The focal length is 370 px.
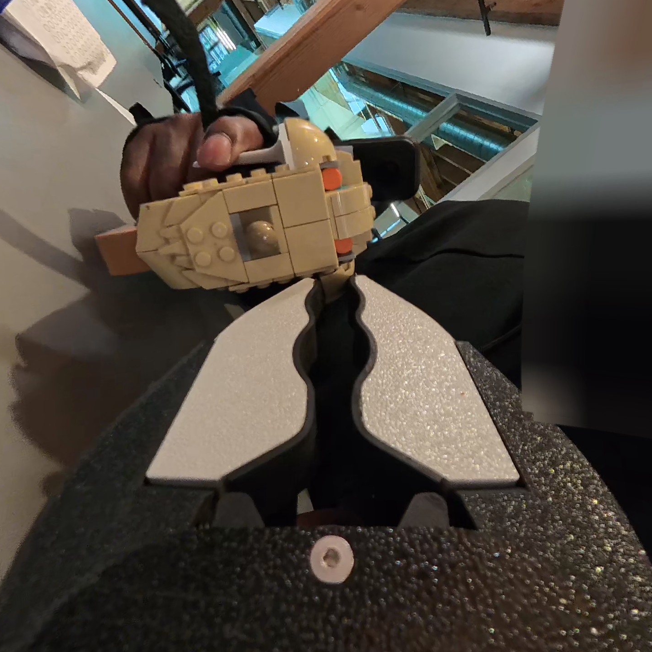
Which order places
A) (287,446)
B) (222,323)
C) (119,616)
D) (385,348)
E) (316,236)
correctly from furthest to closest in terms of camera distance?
(222,323) → (316,236) → (385,348) → (287,446) → (119,616)

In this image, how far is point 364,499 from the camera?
231 mm

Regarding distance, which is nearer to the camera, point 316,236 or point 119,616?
point 119,616

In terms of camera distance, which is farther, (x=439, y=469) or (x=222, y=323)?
(x=222, y=323)

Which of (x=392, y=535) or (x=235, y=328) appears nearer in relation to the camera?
(x=392, y=535)

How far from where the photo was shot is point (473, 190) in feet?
7.45

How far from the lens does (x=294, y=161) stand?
118 mm

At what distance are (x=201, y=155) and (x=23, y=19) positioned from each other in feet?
1.02

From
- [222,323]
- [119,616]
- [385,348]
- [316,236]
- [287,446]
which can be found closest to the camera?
[119,616]

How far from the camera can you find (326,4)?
1.35m

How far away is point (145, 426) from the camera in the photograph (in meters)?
0.07

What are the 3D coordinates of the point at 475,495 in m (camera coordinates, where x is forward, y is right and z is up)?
(0.062, 0.025, -0.028)

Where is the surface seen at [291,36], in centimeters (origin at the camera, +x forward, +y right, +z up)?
(140.8, -13.6, 115.6)

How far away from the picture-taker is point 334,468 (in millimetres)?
258

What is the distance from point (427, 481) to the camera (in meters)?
0.06

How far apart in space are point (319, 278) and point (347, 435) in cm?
16.5

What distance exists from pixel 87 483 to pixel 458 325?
0.27 metres

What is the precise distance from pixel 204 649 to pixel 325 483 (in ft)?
0.74

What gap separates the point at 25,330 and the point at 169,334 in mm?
88

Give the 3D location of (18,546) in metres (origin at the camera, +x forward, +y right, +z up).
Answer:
(0.110, -0.087, -0.062)

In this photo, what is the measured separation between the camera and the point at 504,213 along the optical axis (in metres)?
0.35

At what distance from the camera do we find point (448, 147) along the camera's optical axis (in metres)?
4.38

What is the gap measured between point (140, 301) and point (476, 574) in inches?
9.34
